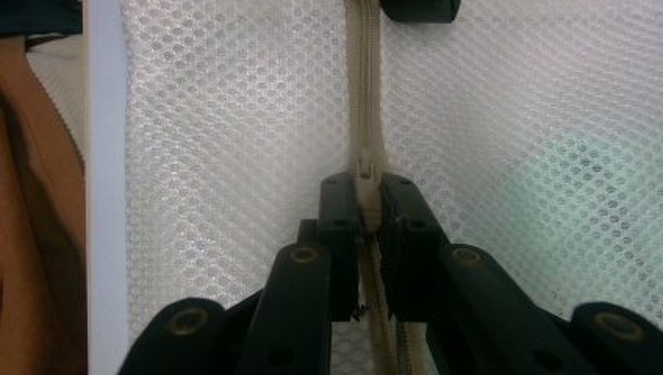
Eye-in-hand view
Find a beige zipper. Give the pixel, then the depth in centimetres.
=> [368, 94], 10.8 centimeters
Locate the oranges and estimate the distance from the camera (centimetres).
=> No oranges visible
